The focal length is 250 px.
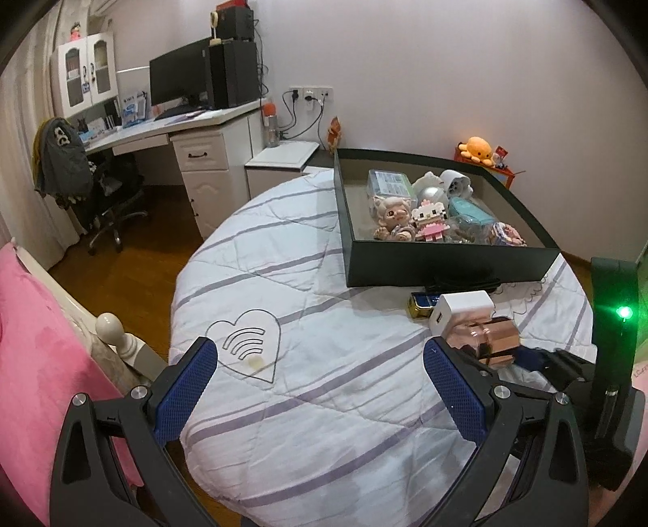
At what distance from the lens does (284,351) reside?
0.18 metres

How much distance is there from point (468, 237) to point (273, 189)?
286 millimetres

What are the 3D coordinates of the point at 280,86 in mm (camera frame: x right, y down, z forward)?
(-213, -1036, 1147)

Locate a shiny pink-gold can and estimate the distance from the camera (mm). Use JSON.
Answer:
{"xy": [486, 340], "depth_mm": 146}

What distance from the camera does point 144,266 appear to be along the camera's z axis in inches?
48.67

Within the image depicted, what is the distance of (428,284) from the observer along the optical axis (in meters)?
0.23

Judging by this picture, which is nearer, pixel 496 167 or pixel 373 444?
pixel 373 444

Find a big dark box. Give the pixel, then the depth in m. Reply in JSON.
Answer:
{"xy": [445, 259], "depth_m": 0.208}

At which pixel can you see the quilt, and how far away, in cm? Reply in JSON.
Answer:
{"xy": [324, 405], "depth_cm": 15.4}

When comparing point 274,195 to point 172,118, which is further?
point 172,118

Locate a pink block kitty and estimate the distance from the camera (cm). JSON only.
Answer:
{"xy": [429, 221], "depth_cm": 26.7}

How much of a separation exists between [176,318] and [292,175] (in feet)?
3.48

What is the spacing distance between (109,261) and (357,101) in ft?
6.10

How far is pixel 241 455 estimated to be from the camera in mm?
126

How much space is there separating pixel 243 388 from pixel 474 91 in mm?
1565

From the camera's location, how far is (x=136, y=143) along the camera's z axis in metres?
0.95

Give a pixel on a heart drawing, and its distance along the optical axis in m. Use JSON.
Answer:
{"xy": [247, 345], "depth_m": 0.187}

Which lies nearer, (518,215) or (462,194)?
(518,215)

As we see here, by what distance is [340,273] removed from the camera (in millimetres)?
245

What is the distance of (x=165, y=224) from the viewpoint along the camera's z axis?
60.03 inches

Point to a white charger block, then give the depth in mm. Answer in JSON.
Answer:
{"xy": [462, 312], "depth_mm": 170}

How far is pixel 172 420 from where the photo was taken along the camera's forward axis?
6.3 cm

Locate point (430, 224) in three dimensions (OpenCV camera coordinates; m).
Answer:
(0.130, -0.049, 0.265)
